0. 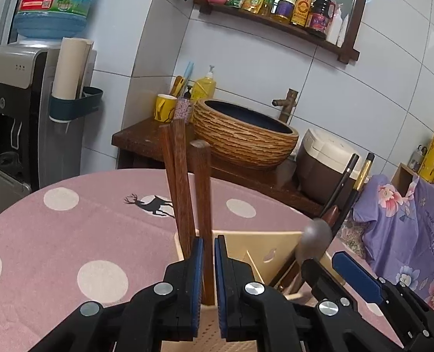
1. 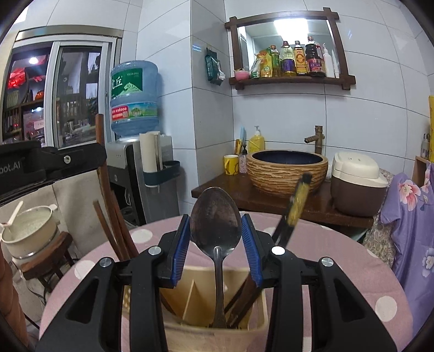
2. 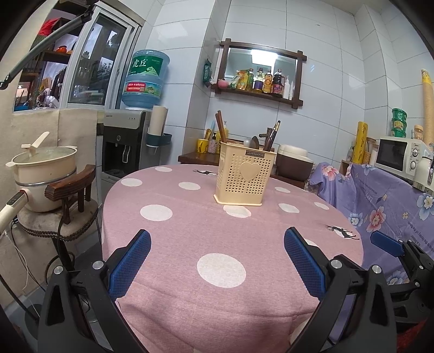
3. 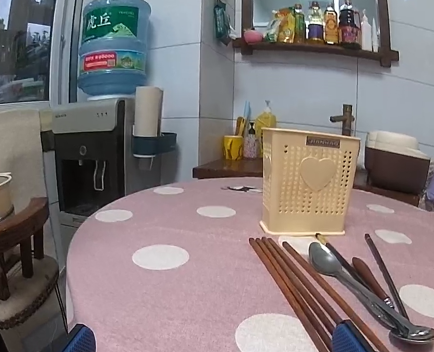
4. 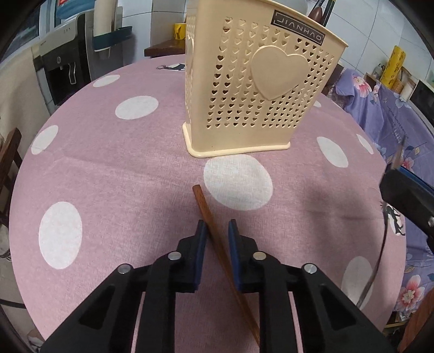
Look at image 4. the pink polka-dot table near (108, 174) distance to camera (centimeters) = 14.3
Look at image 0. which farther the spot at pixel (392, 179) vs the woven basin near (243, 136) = spot at pixel (392, 179)
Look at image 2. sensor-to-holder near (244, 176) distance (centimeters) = 41.7
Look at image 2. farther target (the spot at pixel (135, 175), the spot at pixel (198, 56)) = spot at pixel (198, 56)
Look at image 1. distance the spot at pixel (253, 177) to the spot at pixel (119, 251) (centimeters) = 59.9
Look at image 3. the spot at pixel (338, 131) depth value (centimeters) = 129.0
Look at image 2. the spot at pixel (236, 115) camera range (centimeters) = 131.0
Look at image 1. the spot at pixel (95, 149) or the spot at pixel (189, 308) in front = spot at pixel (95, 149)
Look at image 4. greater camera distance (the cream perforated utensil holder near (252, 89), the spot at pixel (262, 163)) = spot at pixel (262, 163)
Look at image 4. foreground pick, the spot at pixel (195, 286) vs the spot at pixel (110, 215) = spot at pixel (195, 286)
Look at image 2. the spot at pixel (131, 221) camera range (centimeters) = 27.8
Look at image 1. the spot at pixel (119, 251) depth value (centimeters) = 14.1
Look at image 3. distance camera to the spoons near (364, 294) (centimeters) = 25.2
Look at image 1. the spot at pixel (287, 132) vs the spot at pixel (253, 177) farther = spot at pixel (287, 132)
